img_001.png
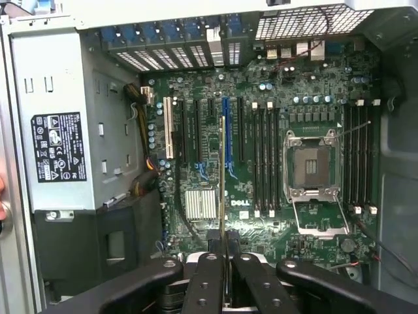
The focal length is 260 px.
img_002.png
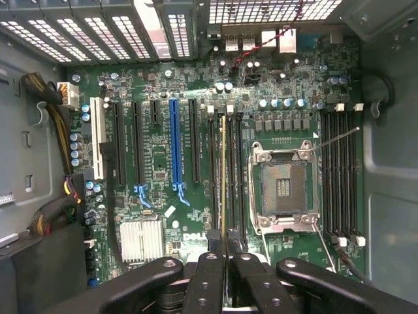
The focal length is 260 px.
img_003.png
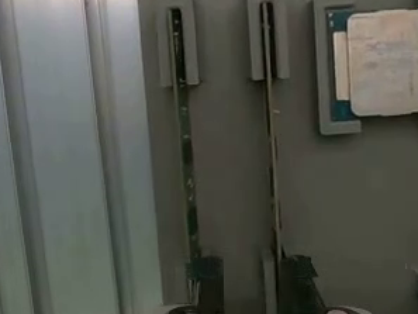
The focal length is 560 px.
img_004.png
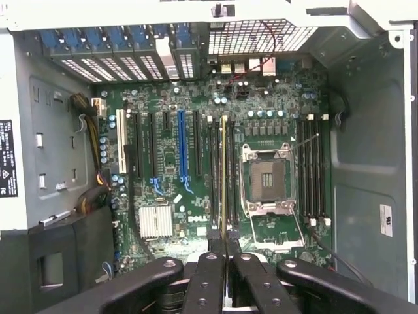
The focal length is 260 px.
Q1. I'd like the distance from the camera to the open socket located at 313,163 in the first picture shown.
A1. The open socket located at 313,163 in the first picture shown sits about 14.1 in away.

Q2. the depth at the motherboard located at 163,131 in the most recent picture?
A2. 14.1 in or so.

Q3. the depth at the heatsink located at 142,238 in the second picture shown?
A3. Somewhere near 11.0 in.

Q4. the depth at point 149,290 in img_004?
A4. Around 3.6 in.

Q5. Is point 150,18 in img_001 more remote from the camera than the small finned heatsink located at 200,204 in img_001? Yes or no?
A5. no

